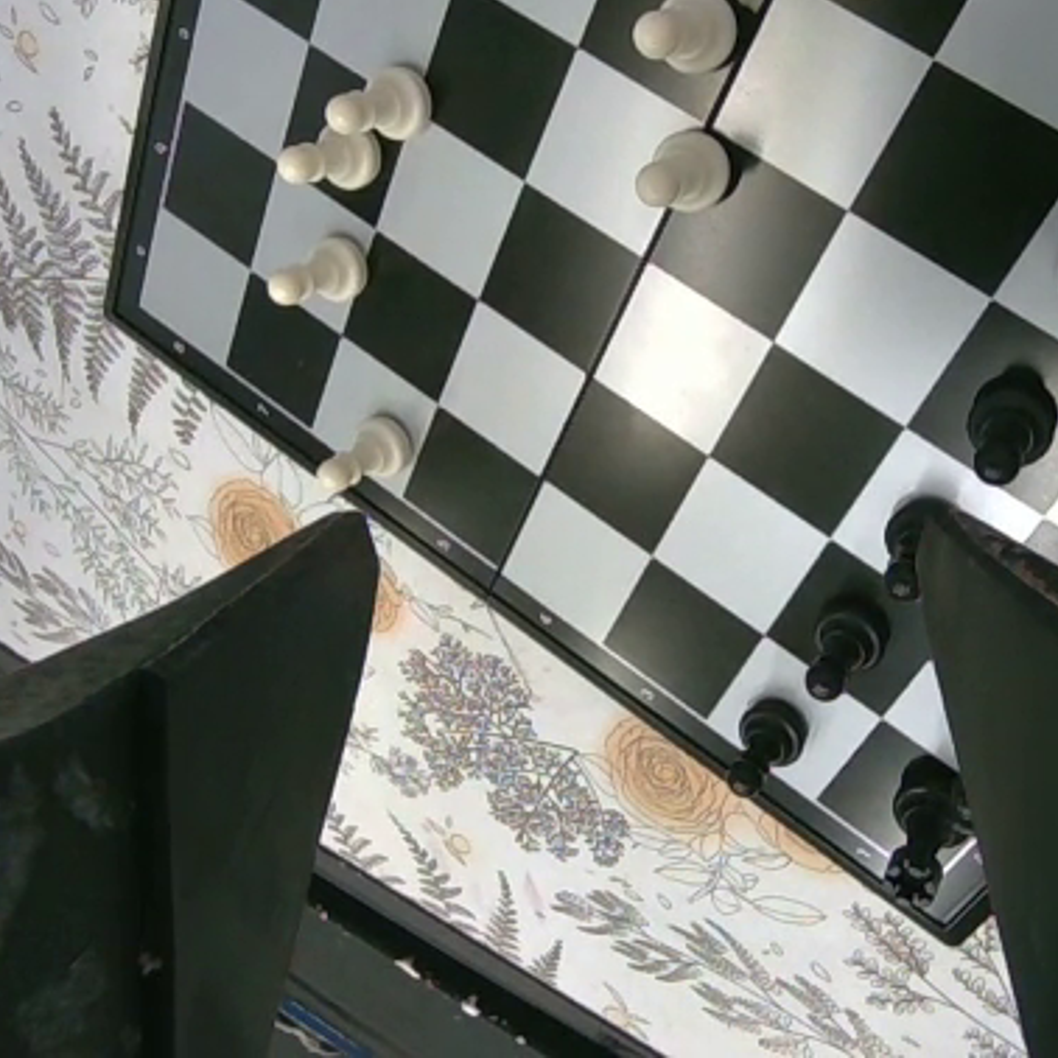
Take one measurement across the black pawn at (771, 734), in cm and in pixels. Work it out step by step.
Actual size ~ 2.4 cm
Edge pixels: (751, 797), (783, 701)
Size in the image = sqrt((783 - 751)**2 + (797 - 701)**2) = 101 px
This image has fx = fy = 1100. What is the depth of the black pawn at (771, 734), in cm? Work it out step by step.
Depth = focal length * actual size / size in the image = 1100 * 2.4 / 101 = 26.1 cm
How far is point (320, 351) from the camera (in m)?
0.282
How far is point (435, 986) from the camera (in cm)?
38.2
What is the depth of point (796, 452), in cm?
23.2
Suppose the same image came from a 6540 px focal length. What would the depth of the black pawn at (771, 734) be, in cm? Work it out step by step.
Depth = focal length * actual size / size in the image = 6540 * 2.4 / 101 = 155.4 cm
